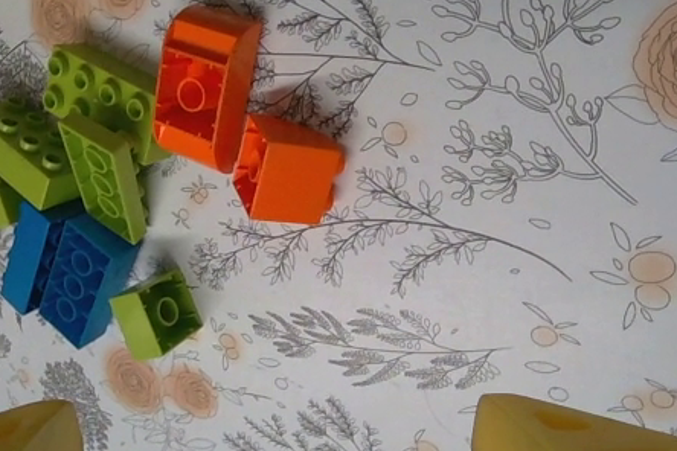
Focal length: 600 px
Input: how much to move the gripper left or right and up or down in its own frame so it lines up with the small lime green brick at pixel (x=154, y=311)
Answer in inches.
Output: left by 2.1 inches, down by 3.5 inches
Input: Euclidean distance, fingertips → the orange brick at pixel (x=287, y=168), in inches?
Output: roughly 5.1 inches
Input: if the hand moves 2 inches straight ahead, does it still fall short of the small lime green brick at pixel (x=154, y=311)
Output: yes
